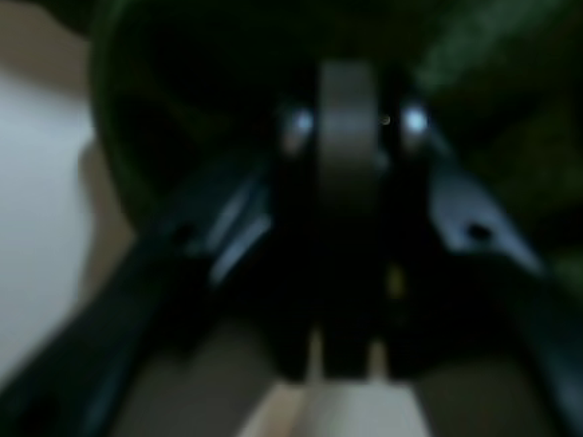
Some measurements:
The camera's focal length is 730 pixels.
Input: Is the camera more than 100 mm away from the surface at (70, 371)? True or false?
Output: false
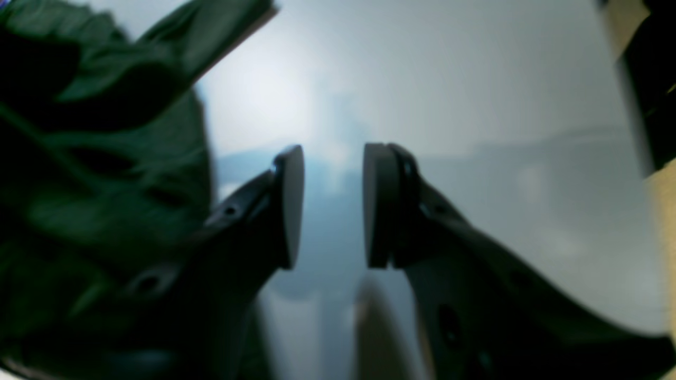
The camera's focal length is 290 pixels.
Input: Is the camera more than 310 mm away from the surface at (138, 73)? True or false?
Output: false
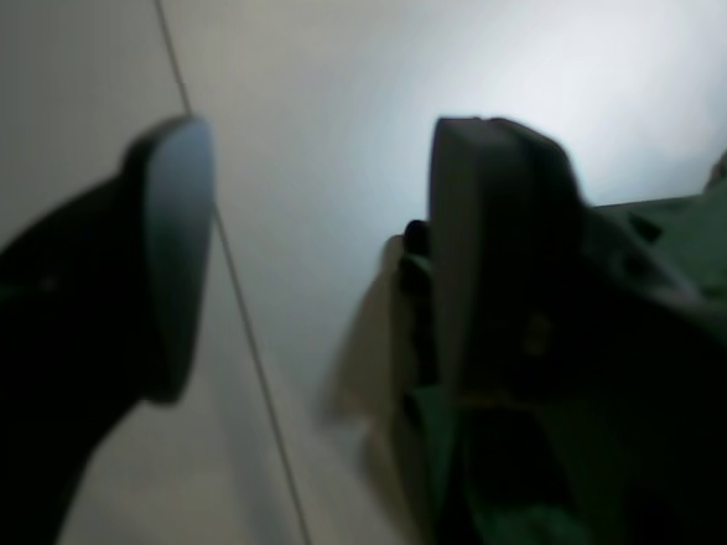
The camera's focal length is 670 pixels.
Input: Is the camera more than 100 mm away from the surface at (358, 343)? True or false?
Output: true
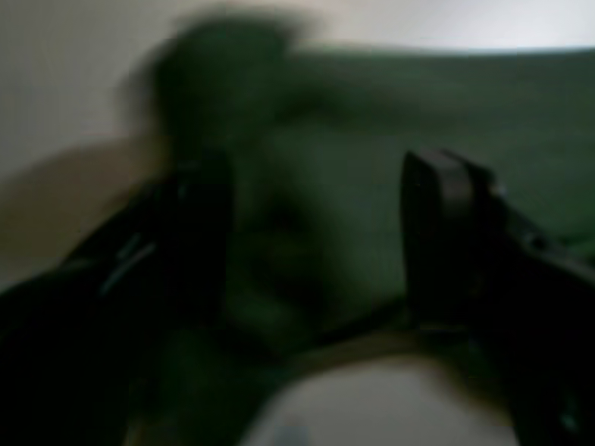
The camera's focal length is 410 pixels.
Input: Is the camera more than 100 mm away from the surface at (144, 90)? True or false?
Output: true
